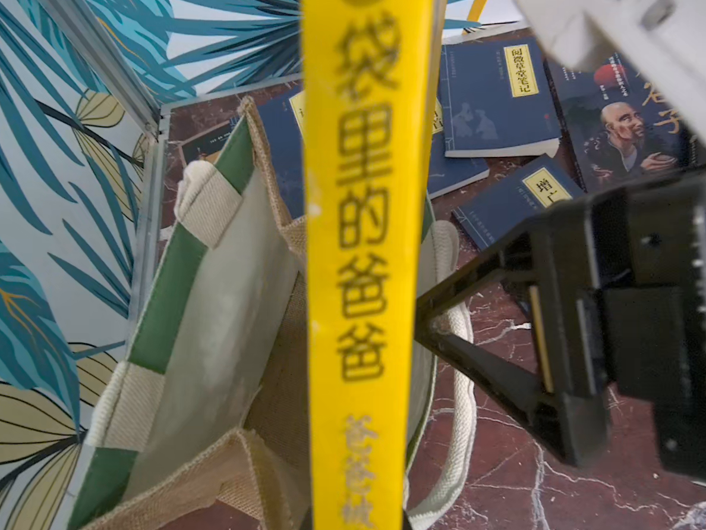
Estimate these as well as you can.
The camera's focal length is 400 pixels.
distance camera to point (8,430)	13.6 inches.
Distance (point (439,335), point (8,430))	15.9 inches.
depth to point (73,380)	17.0 inches.
